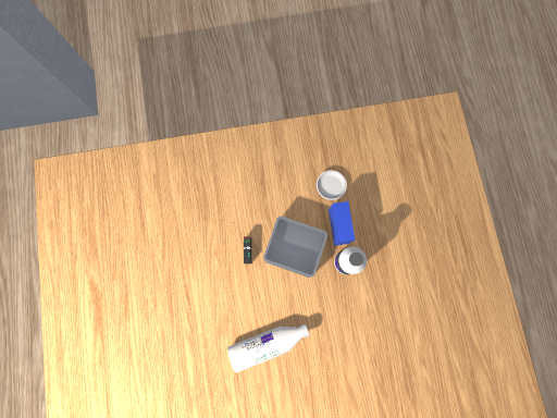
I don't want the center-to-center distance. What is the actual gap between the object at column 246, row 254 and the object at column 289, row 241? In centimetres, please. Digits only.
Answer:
3.3
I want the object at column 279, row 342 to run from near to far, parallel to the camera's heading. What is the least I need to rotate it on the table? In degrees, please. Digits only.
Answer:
72
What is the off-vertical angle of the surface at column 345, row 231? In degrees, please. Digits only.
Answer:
90
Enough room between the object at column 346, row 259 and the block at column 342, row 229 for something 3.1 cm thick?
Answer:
nope
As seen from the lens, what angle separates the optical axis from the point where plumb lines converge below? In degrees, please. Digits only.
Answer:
11
